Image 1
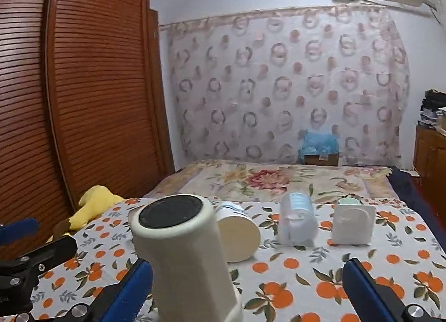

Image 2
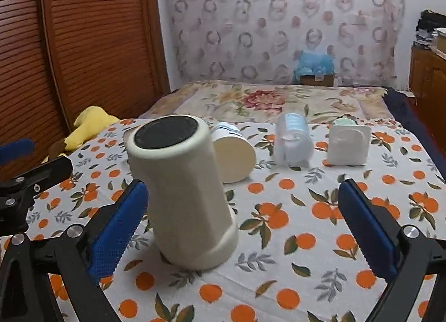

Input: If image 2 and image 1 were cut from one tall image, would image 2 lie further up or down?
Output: down
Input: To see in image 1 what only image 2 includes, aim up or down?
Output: down
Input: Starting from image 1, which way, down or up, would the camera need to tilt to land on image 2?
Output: down
